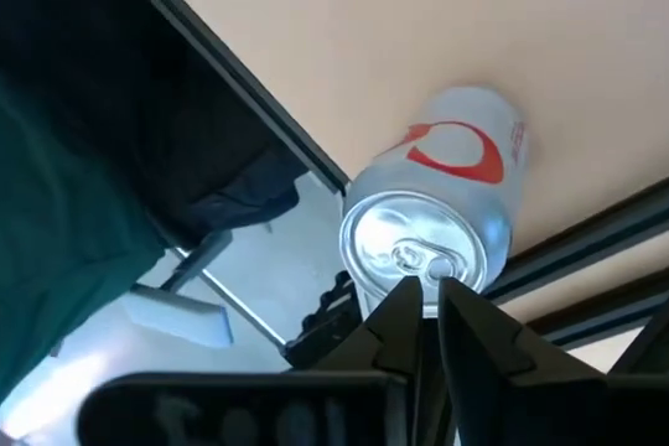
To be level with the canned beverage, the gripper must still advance 1.7 centimeters.
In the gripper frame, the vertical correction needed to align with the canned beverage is 2.2 centimeters up.
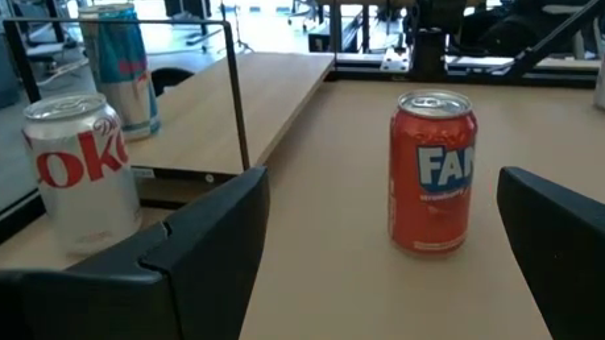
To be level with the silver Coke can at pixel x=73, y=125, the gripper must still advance 19.0 centimeters.
